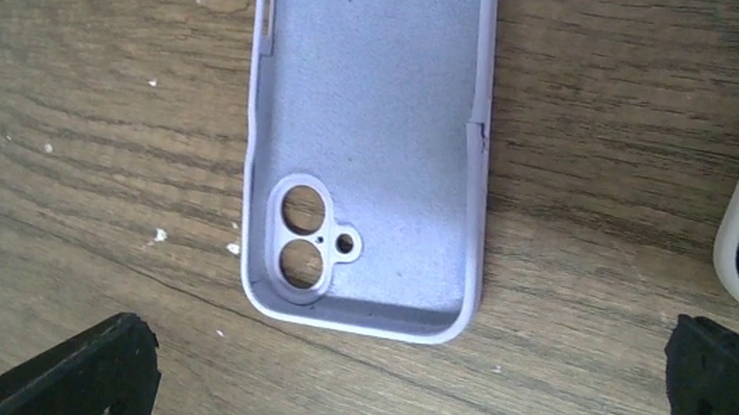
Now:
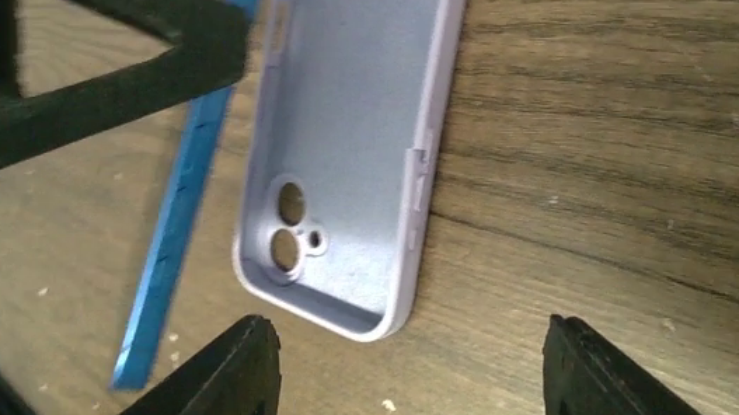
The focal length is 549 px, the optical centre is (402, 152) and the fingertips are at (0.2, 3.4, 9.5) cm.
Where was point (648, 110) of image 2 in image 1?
[588, 297]
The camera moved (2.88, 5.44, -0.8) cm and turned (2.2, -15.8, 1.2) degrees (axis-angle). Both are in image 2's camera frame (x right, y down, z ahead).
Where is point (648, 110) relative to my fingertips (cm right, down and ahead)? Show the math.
In image 1: (588, 297)
Lens distortion: small
Corrected for the turn = (588, 297) rotated by (-2.2, 15.8, -1.2) degrees = (787, 337)
Shift in y = 337 - 110 = 227 px
Pixels from centre = 337 - 152 = 185 px
Depth = (focal length * move down - pixels from centre * move ahead) / shift = (549 * 5.44 - 185 * (-0.8)) / 227 = (2986.56 - (-148)) / 227 = 3134.56 / 227 = 13.8 cm
Right of the camera = (x - centre x) * depth / focal length = (648 - 402) * 13.8 / 549 = 6.2 cm
Down from the camera = (y - centre y) * depth / focal length = (110 - 152) * 13.8 / 549 = -1.1 cm
Offset = (right, down, depth) - fingertips = (6.2, -1.1, 13.8) - (0.2, 3.4, 9.5) = (6.0, -4.5, 4.3) cm
Is that point where the fingertips would close? no
